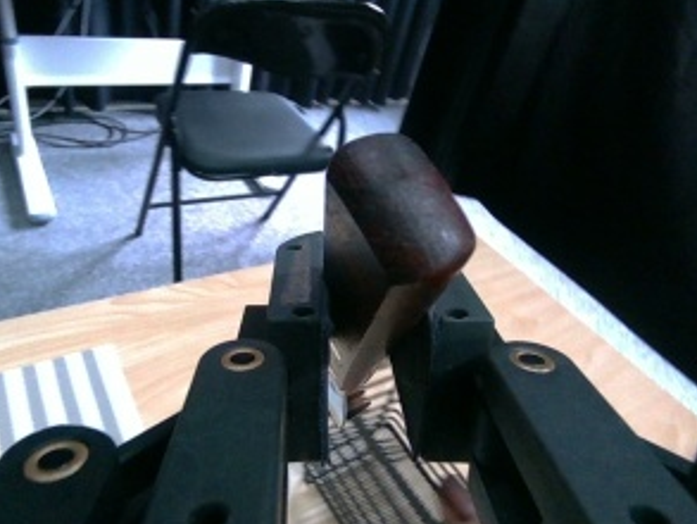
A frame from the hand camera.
further back: point (281, 236) or the brown handle seen at (393, 232)	Point (281, 236).
further back: point (403, 446) or point (564, 520)	Point (403, 446).
further back: point (312, 163) or point (105, 48)	Point (105, 48).
further back: point (603, 98) or point (538, 332)	Point (603, 98).
line length point (312, 163) to the brown handle seen at (393, 232)	113.4 cm.
distance between point (564, 520) and point (538, 332)	57.3 cm.
point (603, 98) ↔ point (281, 236) distance	94.2 cm.
